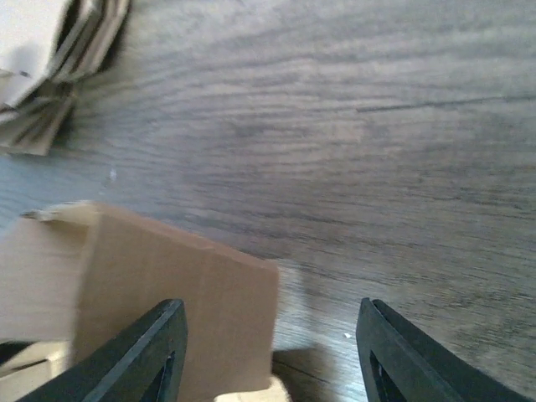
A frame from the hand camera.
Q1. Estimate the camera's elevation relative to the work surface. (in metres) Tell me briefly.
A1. It's 0.144 m up.

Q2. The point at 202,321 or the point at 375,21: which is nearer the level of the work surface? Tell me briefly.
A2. The point at 375,21 is lower.

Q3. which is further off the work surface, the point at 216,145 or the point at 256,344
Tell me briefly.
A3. It's the point at 256,344.

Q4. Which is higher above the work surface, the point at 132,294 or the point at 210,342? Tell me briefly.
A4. The point at 132,294 is higher.

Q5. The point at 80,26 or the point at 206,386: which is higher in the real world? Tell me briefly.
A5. The point at 206,386 is higher.

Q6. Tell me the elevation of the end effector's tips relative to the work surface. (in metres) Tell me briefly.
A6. I'd estimate 0.058 m.

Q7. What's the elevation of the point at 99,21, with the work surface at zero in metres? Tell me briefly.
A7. Its height is 0.016 m.

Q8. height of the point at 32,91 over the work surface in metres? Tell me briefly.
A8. Its height is 0.033 m.

